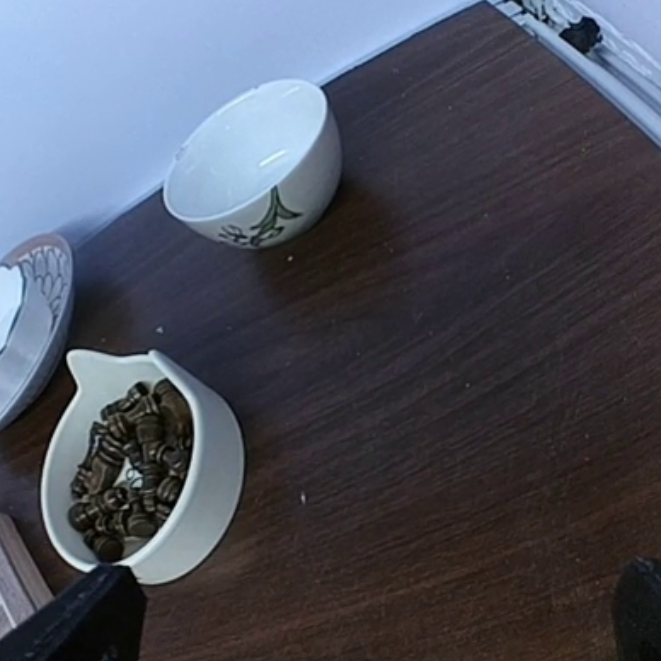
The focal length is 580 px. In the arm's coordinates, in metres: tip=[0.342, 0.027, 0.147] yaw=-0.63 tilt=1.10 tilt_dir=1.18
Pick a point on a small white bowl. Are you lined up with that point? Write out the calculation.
Small white bowl: at (234, 157)
Where the gripper would land if lowered straight down: (529, 628)
Error right in the image ≈ -0.141 m
Error up in the image ≈ 0.286 m
Image right, in the arm's axes = (cos(yaw), sin(yaw)) = (cos(-0.63), sin(-0.63)) = (0.808, -0.589)
Image up, in the arm's axes = (-sin(yaw), cos(yaw)) = (0.589, 0.808)
Move = error right × image right + error up × image up = -0.141 × (0.808, -0.589) + 0.286 × (0.589, 0.808) = (0.055, 0.314) m
New position = tip + move = (0.342, 0.027) + (0.055, 0.314) = (0.397, 0.341) m
Distance to move = √(0.055² + 0.314²) = 0.319 m
Lined up (within 0.02 m)? 0.319 ≥ 0.02, so no
